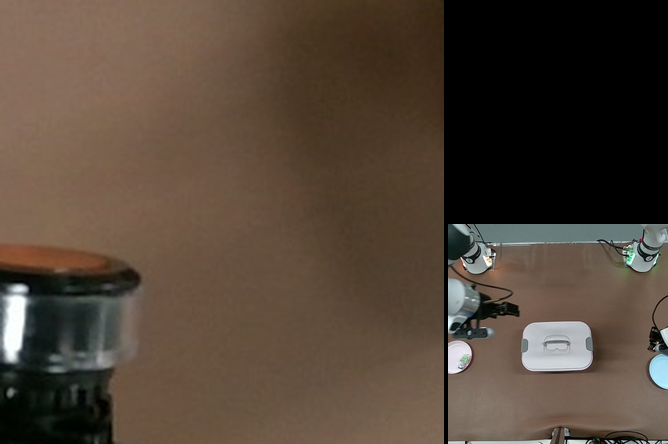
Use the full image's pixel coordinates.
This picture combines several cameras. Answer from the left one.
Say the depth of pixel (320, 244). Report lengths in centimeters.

45.5 cm.

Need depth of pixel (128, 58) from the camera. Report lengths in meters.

0.402 m.

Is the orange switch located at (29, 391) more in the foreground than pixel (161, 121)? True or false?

True.

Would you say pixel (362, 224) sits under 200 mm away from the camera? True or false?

False.

